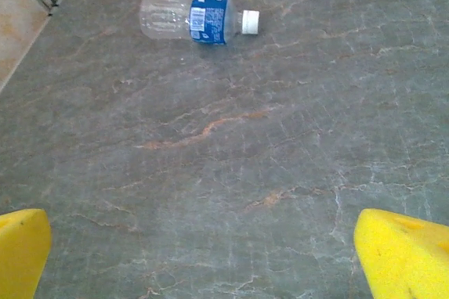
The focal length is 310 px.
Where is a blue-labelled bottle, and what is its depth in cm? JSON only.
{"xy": [204, 19], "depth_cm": 39.3}
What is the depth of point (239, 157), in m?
0.340
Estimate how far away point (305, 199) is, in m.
0.294
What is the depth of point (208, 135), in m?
0.369
